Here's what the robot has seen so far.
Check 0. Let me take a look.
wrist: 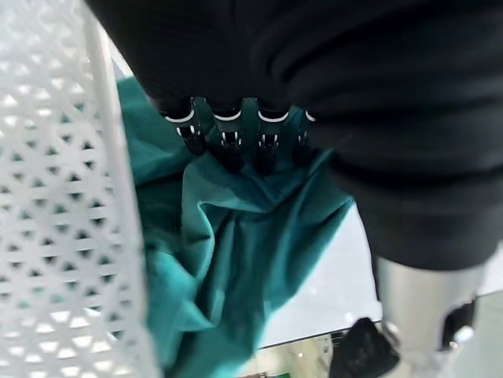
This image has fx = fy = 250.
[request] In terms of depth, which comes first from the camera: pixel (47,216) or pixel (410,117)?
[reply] pixel (410,117)
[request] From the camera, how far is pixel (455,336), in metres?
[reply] 0.110
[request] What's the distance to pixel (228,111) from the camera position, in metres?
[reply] 0.122
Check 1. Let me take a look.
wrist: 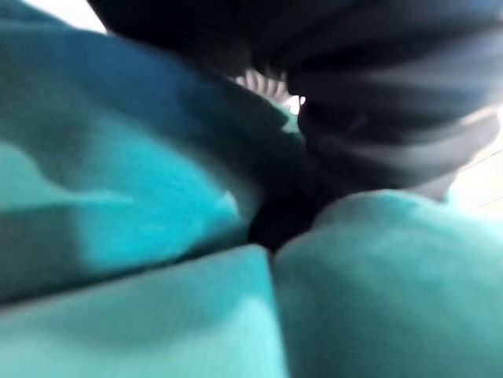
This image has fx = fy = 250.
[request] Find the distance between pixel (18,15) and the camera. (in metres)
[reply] 0.059
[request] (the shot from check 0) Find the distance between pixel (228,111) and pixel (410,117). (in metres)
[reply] 0.086
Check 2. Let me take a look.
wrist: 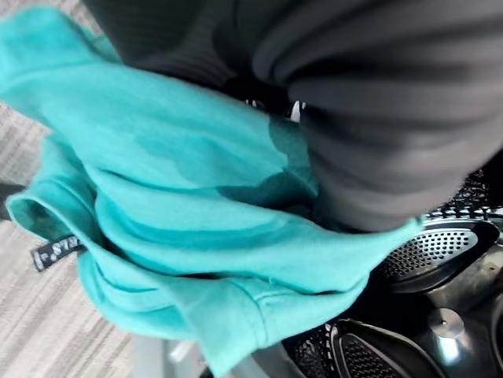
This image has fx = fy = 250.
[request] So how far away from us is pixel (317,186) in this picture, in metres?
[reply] 0.078
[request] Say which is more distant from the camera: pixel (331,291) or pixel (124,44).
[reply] pixel (331,291)
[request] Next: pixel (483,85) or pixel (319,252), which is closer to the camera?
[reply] pixel (483,85)
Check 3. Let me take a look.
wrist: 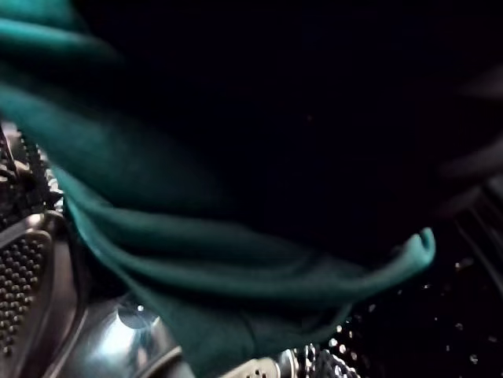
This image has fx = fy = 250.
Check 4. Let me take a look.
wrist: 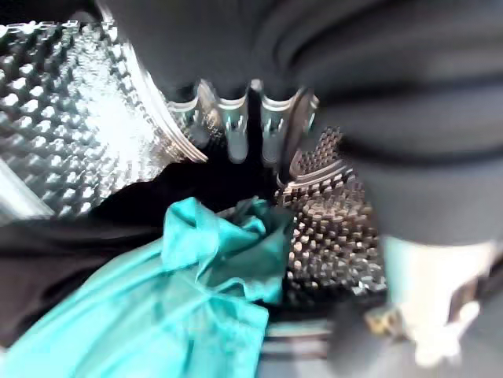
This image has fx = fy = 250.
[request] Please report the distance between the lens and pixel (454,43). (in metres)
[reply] 0.041
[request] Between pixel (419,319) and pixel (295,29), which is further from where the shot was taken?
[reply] pixel (419,319)
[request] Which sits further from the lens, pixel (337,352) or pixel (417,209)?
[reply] pixel (337,352)
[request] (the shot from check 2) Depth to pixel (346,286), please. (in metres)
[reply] 0.078
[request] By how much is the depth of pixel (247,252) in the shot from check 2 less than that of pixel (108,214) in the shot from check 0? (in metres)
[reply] 0.087
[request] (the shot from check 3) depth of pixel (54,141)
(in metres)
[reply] 0.068
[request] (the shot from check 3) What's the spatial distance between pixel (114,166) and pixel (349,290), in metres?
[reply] 0.081
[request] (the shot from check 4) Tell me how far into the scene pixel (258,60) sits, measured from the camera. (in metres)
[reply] 0.071
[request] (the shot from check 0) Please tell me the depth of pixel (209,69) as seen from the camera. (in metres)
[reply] 0.076
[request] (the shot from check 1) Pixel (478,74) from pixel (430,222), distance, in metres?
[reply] 0.035
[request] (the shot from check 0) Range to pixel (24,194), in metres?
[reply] 0.158
